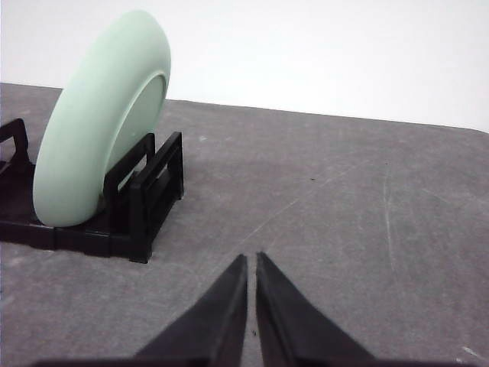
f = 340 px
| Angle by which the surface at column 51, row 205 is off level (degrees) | 71 |
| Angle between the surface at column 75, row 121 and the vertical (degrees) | 6 |
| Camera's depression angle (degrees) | 30 |
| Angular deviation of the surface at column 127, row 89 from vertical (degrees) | 4 |
